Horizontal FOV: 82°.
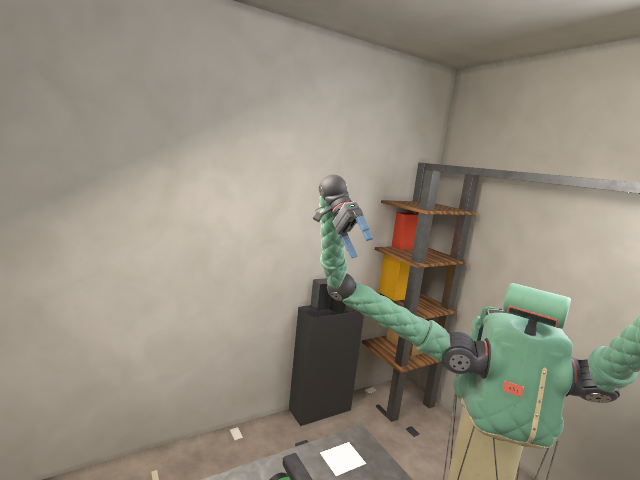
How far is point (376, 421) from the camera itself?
2.826 meters

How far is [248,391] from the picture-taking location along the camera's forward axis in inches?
103.68

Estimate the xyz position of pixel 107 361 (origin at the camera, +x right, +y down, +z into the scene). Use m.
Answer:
(-1.206, 0.689, 2.104)

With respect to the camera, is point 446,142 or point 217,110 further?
point 446,142

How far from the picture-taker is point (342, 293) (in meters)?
1.467

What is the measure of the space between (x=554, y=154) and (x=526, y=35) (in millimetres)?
713

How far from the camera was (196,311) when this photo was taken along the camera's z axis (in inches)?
90.42

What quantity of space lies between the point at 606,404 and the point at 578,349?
0.307m

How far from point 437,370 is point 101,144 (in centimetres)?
277.3

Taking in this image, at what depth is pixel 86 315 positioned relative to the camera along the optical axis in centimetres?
199.2

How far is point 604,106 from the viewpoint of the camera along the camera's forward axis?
2047 mm

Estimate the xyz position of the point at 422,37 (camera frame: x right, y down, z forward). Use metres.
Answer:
(0.621, -1.227, 2.247)

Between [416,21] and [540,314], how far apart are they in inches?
63.99

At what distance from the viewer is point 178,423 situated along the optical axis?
7.938ft

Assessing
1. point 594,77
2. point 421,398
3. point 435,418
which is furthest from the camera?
point 421,398

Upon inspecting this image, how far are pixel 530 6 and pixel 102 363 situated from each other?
2839 millimetres

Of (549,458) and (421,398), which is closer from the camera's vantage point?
(549,458)

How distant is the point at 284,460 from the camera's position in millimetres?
1188

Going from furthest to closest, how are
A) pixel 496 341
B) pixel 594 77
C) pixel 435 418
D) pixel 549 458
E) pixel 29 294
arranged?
pixel 435 418 → pixel 549 458 → pixel 594 77 → pixel 29 294 → pixel 496 341

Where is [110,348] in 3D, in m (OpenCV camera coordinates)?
(-1.184, 0.613, 2.095)

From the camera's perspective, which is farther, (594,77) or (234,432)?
(234,432)

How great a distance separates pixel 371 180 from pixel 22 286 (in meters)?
2.156

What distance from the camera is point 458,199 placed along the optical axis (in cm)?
289.6
